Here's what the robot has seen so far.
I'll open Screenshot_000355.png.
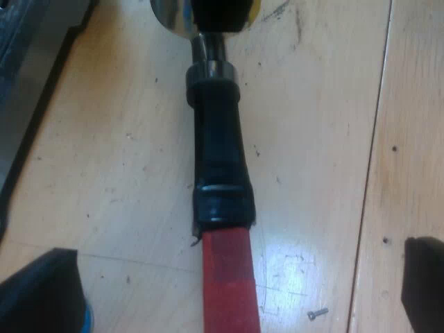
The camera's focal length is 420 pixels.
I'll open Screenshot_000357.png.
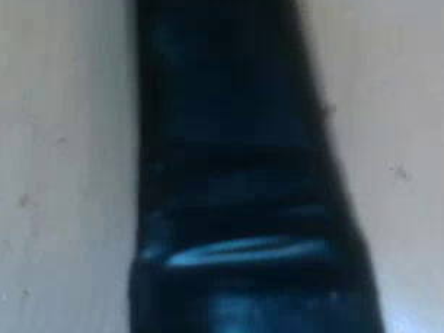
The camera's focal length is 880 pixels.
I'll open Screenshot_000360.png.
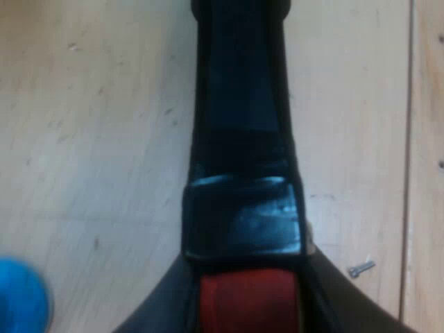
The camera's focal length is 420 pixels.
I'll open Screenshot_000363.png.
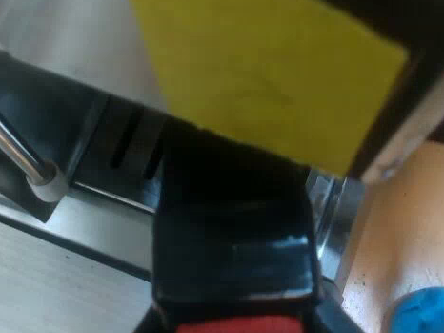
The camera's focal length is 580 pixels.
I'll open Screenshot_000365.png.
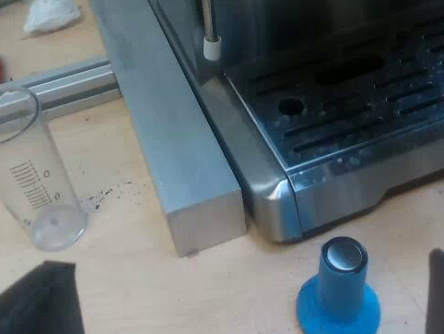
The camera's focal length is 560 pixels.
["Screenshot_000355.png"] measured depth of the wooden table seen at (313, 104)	32.6 centimetres.
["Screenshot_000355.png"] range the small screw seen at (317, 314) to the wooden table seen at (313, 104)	15.5 centimetres.
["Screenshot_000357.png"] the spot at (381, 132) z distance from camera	23.3 centimetres.
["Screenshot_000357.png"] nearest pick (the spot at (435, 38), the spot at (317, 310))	The spot at (317, 310).
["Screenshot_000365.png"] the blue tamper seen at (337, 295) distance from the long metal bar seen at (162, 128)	17.1 centimetres.
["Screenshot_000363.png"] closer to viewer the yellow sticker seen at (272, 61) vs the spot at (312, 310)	The yellow sticker seen at (272, 61).
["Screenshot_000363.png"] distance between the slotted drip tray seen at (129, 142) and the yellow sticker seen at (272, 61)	20.6 centimetres.
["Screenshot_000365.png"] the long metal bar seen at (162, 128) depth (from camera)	39.7 centimetres.
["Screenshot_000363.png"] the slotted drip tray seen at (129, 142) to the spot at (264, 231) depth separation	16.8 centimetres.
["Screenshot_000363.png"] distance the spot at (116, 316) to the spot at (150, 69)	18.8 centimetres.
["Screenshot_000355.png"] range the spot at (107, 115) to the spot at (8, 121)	7.1 centimetres.
